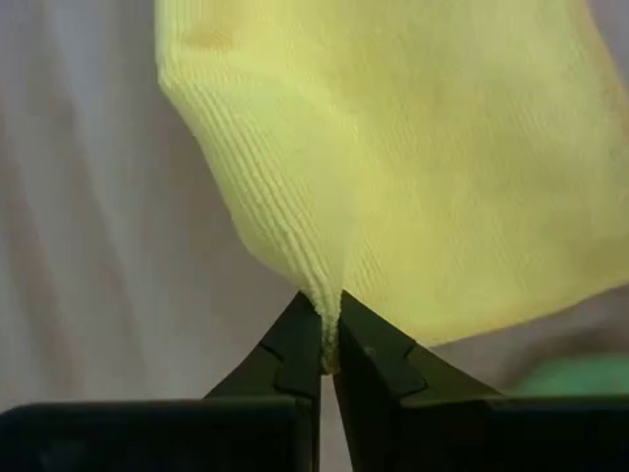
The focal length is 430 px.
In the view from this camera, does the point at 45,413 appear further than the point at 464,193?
No

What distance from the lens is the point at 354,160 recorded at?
0.152 metres

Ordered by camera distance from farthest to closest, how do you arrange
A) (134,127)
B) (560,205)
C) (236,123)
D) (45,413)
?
(134,127)
(560,205)
(236,123)
(45,413)

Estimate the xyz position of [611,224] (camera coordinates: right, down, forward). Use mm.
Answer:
(95, -4, 140)

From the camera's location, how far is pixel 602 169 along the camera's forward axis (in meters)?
0.141

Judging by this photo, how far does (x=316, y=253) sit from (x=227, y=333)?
0.095 meters

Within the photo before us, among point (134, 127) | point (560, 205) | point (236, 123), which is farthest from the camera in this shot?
point (134, 127)

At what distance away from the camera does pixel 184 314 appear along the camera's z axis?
19.1cm

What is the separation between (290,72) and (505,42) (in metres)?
0.075

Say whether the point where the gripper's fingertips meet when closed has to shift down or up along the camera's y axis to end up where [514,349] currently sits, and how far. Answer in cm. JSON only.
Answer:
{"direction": "down", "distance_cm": 2.2}

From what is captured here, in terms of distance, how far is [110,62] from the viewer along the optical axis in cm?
19.9

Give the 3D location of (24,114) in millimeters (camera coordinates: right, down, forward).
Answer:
(-153, -64, 215)

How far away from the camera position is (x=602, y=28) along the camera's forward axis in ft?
0.476

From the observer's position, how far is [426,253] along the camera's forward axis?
0.152 metres

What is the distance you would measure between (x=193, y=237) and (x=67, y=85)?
0.346 ft

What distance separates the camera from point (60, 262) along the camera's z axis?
210mm

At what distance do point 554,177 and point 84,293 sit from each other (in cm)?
21.0

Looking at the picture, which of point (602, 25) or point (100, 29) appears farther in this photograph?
point (100, 29)

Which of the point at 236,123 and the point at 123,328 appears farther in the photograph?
the point at 123,328

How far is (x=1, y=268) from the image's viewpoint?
221 mm

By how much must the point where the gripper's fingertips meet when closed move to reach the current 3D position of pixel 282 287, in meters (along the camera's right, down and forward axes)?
(-0.019, 0.003, 0.068)

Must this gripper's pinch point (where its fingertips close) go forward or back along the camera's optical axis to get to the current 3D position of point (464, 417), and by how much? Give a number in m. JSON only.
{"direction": "back", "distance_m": 0.065}

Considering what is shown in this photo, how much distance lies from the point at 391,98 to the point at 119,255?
0.142 meters

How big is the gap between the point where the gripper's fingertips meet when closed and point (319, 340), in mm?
33

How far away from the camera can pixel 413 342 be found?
0.250 feet

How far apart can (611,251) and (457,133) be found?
0.062m

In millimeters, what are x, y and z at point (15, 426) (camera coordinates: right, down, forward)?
(-24, 15, 32)
